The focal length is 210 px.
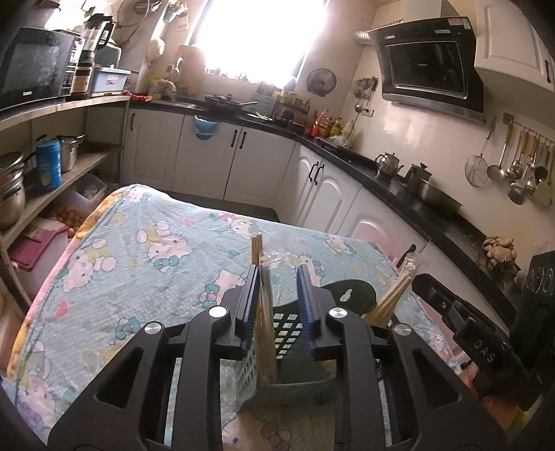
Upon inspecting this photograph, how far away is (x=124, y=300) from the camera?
0.233 metres

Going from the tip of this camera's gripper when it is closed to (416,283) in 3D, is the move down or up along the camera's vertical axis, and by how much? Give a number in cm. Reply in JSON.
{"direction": "down", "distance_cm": 1.9}

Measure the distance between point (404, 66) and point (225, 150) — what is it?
4.635 ft

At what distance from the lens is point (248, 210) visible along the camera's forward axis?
1662 mm

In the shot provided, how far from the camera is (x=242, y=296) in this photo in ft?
0.311

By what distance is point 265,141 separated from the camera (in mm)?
1458

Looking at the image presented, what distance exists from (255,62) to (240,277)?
206.0cm

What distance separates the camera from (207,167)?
4.769 feet

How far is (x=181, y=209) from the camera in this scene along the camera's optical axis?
0.475 meters

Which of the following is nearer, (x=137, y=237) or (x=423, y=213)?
(x=137, y=237)

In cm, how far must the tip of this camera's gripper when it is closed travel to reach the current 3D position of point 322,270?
35.4

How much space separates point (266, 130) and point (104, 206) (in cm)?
126.1

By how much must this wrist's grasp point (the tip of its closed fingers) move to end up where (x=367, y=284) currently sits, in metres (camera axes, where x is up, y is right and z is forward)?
(-0.028, 0.090, 0.063)

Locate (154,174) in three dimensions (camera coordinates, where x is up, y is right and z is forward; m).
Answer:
(0.346, -0.909, 1.371)

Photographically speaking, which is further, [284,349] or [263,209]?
[263,209]

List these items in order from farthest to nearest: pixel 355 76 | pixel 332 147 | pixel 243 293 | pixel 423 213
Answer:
pixel 355 76 → pixel 332 147 → pixel 423 213 → pixel 243 293

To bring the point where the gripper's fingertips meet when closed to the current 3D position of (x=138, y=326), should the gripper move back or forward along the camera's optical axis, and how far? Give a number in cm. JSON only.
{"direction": "forward", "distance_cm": 8.2}

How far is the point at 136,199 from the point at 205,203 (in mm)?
1154

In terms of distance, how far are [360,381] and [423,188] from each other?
1.066 meters

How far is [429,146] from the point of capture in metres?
1.010

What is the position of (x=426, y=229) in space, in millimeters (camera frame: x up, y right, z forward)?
(-24, 432, 510)

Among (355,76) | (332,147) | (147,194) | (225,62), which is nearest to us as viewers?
(147,194)

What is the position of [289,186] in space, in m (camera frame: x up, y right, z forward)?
(0.252, 0.090, 1.542)

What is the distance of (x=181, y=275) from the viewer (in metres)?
0.320

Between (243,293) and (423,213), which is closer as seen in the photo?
(243,293)

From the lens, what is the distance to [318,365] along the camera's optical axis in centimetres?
16.4

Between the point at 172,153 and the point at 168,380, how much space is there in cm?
154.9
